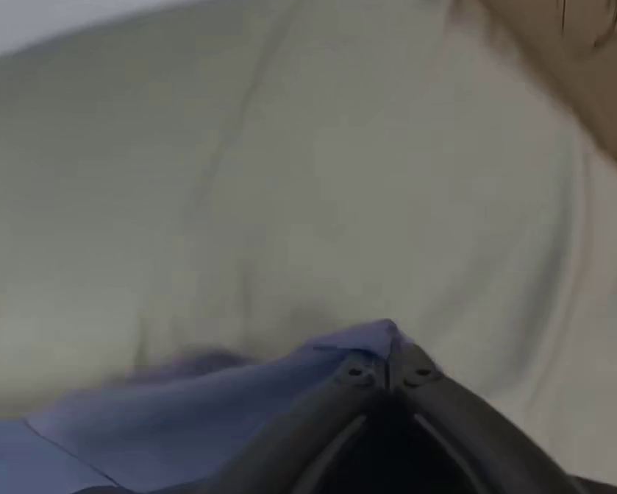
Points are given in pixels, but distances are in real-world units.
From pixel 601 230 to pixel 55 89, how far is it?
0.671 m

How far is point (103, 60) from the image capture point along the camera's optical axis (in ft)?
1.781

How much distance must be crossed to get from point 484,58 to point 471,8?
163 millimetres

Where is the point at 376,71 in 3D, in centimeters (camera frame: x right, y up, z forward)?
(6.9, 18.6, 41.5)

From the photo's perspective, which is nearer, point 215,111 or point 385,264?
point 385,264

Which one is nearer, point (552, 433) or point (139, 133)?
point (552, 433)

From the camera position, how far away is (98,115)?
0.442 metres

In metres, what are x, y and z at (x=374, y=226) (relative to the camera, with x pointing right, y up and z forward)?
(0.046, 0.014, 0.292)

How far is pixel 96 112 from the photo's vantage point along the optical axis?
44.6 cm

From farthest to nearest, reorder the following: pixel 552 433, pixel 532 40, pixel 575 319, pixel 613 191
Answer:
1. pixel 532 40
2. pixel 613 191
3. pixel 575 319
4. pixel 552 433

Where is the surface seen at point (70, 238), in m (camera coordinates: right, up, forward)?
(-0.205, 0.000, 0.327)

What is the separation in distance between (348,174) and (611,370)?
0.777 ft

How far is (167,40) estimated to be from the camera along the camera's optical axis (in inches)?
21.34

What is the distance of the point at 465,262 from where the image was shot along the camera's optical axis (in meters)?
0.262

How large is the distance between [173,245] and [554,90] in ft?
1.297

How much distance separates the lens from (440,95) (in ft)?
1.230

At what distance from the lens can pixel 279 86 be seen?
0.418 meters

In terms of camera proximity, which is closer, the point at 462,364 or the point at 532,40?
the point at 462,364

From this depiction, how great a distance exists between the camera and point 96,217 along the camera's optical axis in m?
0.338

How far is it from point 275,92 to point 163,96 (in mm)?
136

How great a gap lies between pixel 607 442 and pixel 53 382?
34.2 centimetres

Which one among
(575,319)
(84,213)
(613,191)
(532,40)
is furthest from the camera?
(532,40)

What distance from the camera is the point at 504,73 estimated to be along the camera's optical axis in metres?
0.388
